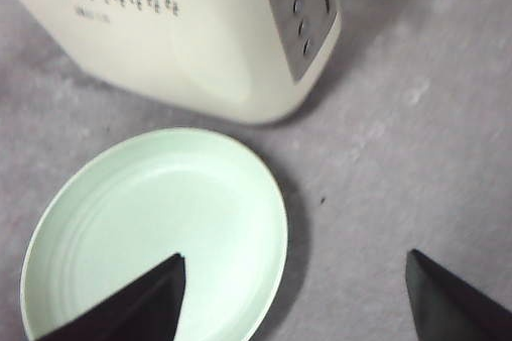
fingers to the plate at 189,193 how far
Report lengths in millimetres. approx 261 millimetres
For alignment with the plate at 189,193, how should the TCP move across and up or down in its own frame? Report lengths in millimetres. Aligning the claw with the plate at 189,193 in the end effector's frame takes 86 millimetres to the left and 89 millimetres down.
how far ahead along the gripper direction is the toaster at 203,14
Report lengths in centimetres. About 18 centimetres along the axis.
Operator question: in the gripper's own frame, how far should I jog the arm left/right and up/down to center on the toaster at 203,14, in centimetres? Shift 5 centimetres to the left and 5 centimetres up.
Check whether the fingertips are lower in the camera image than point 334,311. No.
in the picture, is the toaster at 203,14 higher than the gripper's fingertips Yes.
